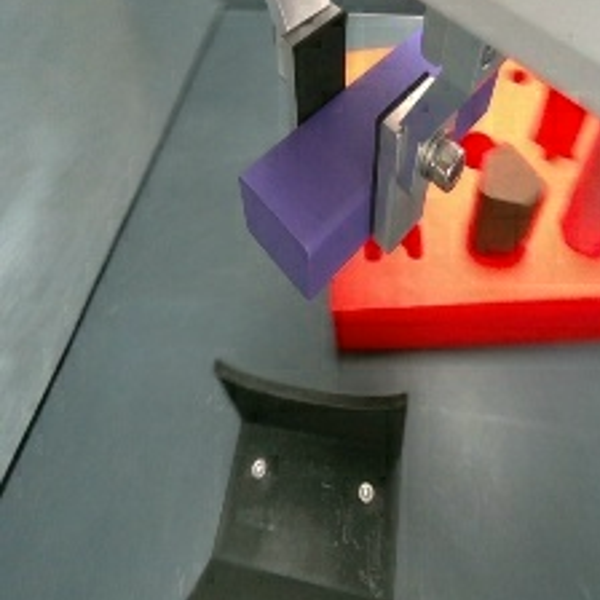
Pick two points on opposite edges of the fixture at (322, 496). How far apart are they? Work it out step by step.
Actual span ≈ 11.6 cm
Edges: (228, 486), (396, 505)
Span in the image = √((396 - 228)² + (505 - 486)²) = 169 px
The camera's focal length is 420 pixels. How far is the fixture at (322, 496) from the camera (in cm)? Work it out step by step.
Depth = focal length · actual span / span in the image = 420 · 11.6 / 169 = 28.8 cm
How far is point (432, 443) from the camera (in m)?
0.300
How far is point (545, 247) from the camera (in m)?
0.305
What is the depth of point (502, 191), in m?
0.268
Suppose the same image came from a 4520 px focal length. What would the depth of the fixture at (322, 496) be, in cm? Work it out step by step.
Depth = focal length · actual span / span in the image = 4520 · 11.6 / 169 = 310.2 cm
